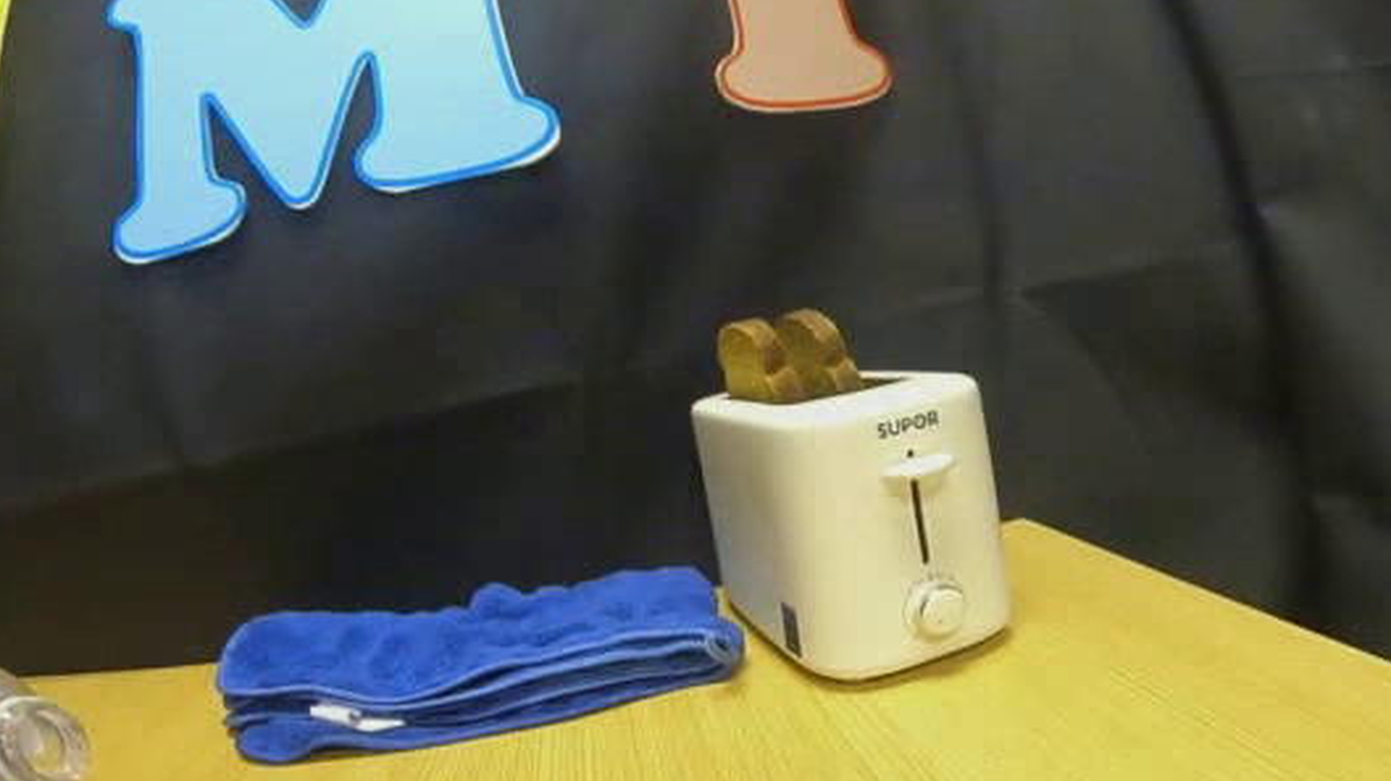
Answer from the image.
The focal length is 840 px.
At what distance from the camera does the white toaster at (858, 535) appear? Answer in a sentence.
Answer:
I'd say 0.415 meters.
